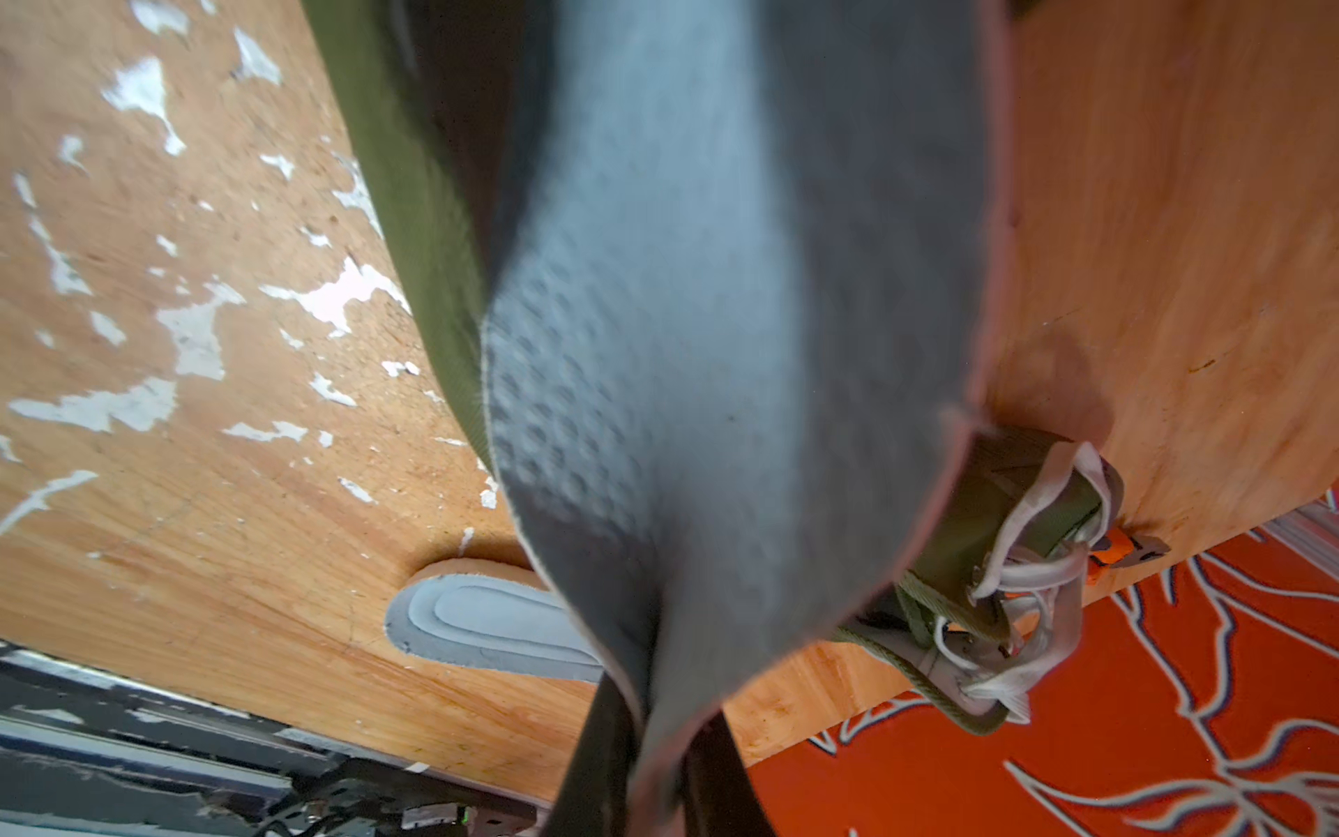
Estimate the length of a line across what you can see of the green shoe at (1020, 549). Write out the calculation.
Actual size ≈ 12.3 cm
Opposite edges: (921, 692), (1093, 447)
Apparent size = √((1093 - 921)² + (692 - 447)²) = 299 px
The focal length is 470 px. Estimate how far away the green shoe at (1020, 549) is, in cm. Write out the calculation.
Depth = focal length · actual size / apparent size = 470 · 12.3 / 299 = 19.3 cm
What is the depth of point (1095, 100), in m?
0.153
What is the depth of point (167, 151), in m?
0.106
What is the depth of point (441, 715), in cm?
27.4
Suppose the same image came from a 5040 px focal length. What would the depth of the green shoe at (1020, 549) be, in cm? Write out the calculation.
Depth = focal length · actual size / apparent size = 5040 · 12.3 / 299 = 207.3 cm
